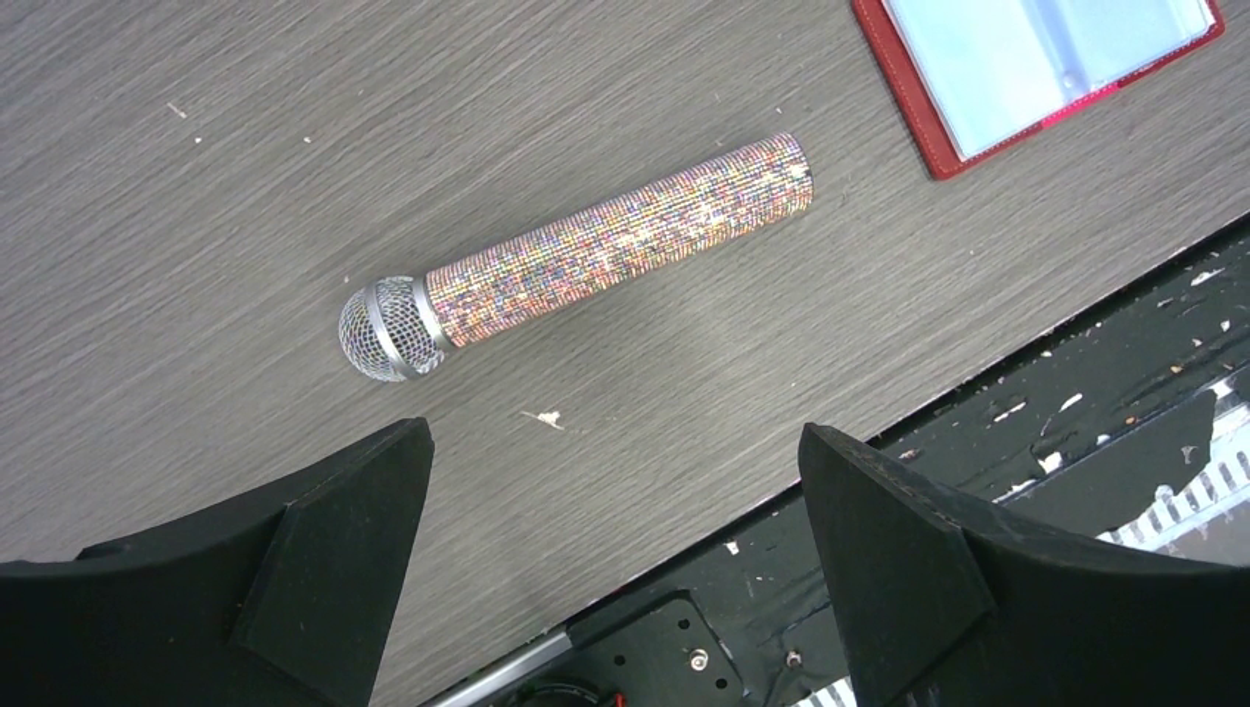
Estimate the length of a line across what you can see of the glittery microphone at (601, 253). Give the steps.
True span ~ 22.7 cm
Endpoints: (343, 348), (811, 177)
Span in pixels = sqrt((811 - 343)**2 + (348 - 177)**2) = 498 px
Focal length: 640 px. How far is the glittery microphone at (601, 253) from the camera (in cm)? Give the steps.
Depth = focal length * true span / span in pixels = 640 * 22.7 / 498 = 29.2 cm
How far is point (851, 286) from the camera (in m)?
0.332
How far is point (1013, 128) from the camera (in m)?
0.316
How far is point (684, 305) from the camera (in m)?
0.332
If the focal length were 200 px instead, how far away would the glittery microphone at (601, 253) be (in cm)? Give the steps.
Depth = focal length * true span / span in pixels = 200 * 22.7 / 498 = 9.1 cm
